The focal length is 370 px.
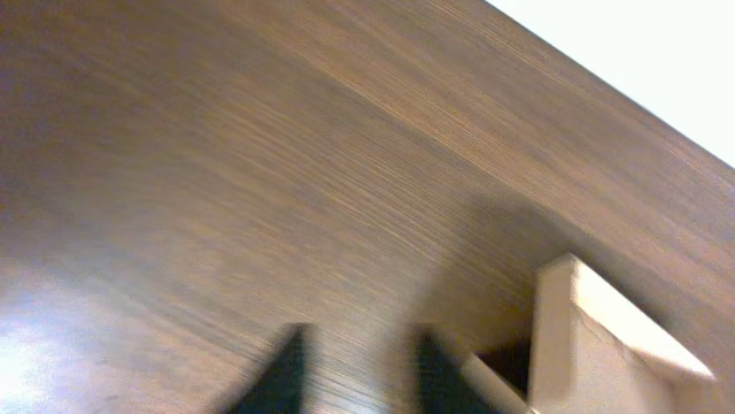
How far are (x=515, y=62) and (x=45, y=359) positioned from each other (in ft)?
1.71

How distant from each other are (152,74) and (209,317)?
0.744 feet

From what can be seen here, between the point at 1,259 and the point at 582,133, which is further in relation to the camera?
the point at 582,133

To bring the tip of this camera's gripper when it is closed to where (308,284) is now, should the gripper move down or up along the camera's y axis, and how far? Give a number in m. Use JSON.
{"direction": "down", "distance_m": 0.038}

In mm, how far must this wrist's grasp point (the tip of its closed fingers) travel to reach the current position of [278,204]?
270

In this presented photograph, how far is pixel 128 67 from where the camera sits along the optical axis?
0.33 m

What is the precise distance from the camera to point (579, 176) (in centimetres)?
39.2

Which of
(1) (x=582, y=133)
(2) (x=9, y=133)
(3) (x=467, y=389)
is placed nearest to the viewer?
(3) (x=467, y=389)

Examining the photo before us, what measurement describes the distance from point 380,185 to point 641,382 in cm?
35.3

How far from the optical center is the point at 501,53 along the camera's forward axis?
14.88 inches

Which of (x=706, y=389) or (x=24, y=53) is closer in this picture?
(x=24, y=53)

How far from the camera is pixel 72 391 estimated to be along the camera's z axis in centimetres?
32.7

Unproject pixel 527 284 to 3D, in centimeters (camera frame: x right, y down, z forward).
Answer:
(16.4, 7.9, 38.6)

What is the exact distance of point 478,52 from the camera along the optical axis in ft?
1.23

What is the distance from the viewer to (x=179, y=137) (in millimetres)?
336

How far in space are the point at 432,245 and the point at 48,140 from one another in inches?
14.10

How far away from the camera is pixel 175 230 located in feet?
1.10

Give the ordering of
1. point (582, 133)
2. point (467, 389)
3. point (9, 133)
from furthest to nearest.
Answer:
point (582, 133)
point (9, 133)
point (467, 389)

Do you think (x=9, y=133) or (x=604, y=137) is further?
(x=604, y=137)

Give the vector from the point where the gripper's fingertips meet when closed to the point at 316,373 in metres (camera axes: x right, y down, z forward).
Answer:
(-0.050, 0.124, 0.261)

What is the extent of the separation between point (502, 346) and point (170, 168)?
0.37 m

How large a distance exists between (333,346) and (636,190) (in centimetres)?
36.2

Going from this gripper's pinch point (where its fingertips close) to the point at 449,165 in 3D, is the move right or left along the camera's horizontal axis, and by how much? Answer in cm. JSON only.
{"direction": "right", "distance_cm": 8.1}

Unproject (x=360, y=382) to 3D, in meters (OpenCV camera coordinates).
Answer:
(-0.009, 0.169, 0.362)

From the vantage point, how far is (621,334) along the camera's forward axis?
390 mm

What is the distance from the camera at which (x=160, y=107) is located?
33.4cm

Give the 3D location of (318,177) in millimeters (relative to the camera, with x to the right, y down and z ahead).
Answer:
(-48, -29, 354)
